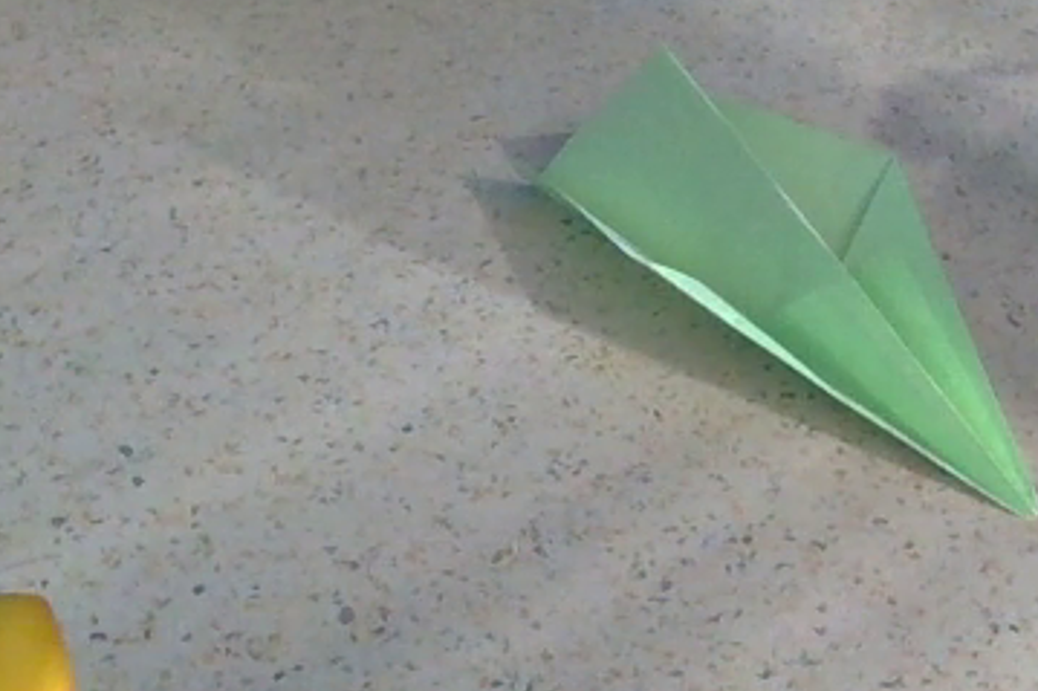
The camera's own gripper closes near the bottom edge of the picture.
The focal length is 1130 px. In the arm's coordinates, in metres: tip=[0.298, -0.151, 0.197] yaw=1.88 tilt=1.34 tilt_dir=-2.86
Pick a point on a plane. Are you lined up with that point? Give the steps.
Plane: pixel (793, 255)
Going straight down, the gripper lands: below the image
Gap right in the image: about 0.074 m
Gap up in the image: about 0.236 m
Image right, in the arm's axes = (cos(yaw), sin(yaw)) = (cos(1.88), sin(1.88)) = (-0.304, 0.953)
Image up, in the arm's axes = (-sin(yaw), cos(yaw)) = (-0.953, -0.304)
Move = gap right * image right + gap up * image up = 0.074 * (-0.304, 0.953) + 0.236 * (-0.953, -0.304) = (-0.247, -0.001) m
Goal = tip + move = (0.298, -0.151) + (-0.247, -0.001) = (0.051, -0.152) m
Distance to move = sqrt((-0.247)^2 + (-0.001)^2) = 0.247 m
Lined up (within 0.02 m)? 0.247 >= 0.02, so no
